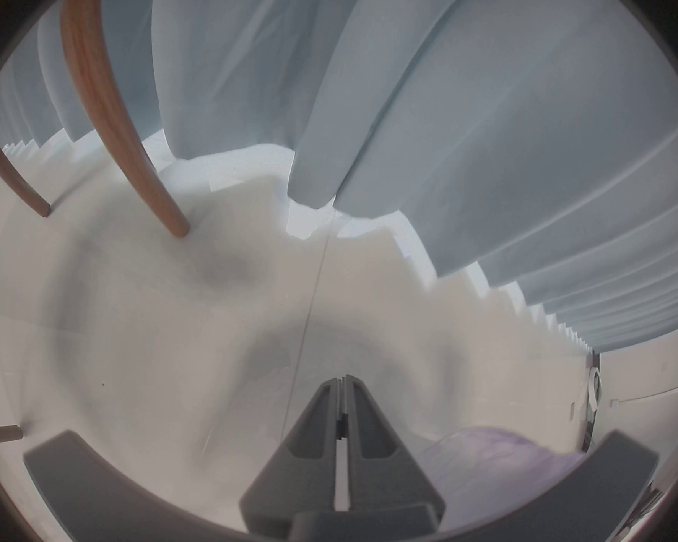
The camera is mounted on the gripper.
Prompt: The point at (171, 209) — depth?
[a] 31 millimetres
[b] 178 millimetres
[c] 100 millimetres
[d] 56 millimetres
Response: b

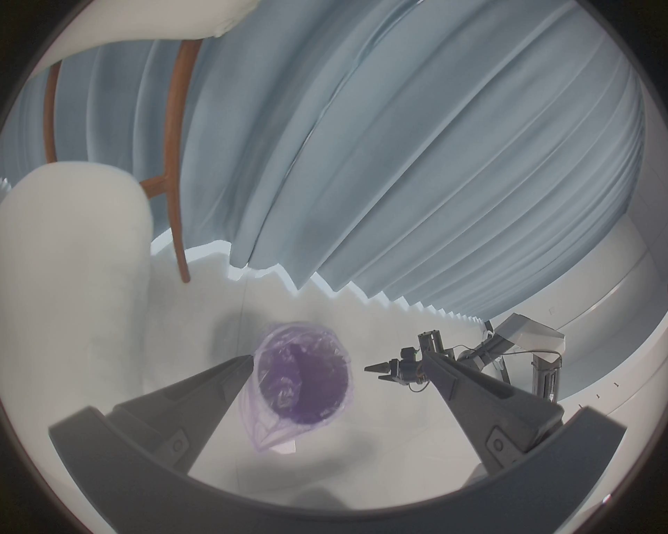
Prompt: The point at (414, 262) — depth?
[a] 164 millimetres
[b] 342 millimetres
[c] 716 millimetres
Response: c

